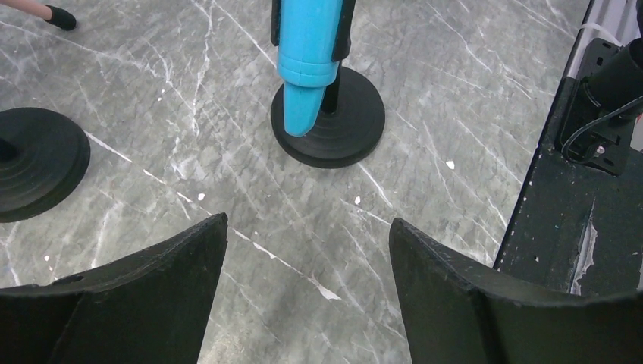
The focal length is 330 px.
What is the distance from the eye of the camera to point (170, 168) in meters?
0.305

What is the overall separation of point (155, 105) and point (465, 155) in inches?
12.70

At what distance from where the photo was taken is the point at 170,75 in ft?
1.146

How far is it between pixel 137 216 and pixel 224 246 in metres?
0.177

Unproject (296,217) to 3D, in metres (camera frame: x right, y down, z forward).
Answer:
(-0.021, 0.030, 0.295)

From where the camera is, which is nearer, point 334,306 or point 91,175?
point 334,306

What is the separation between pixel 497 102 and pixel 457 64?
0.066 meters

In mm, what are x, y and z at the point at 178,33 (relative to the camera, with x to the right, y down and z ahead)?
(-165, -174, 376)

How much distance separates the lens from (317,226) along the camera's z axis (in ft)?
0.961

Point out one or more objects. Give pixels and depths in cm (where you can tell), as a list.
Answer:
- black base rail (576, 189): 32.9 cm
- black clip (346, 26)

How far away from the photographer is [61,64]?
34.4 centimetres

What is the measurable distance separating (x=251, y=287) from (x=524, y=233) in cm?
25.4

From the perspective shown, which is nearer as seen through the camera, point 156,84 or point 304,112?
point 304,112

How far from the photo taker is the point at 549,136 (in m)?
0.356

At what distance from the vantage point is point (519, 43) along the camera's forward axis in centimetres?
41.9

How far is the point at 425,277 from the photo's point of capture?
3.85 inches

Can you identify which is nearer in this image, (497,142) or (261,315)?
(261,315)

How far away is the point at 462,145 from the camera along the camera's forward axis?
34.3cm
